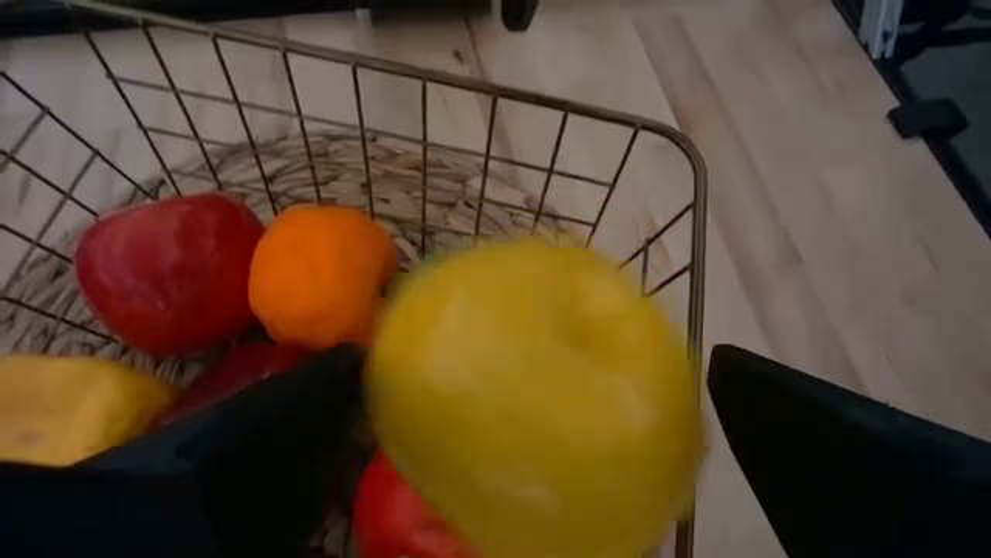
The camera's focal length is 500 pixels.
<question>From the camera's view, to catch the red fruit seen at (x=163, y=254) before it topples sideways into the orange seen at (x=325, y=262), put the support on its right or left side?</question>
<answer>right</answer>
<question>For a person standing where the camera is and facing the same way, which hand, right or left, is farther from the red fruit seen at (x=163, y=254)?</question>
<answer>right</answer>
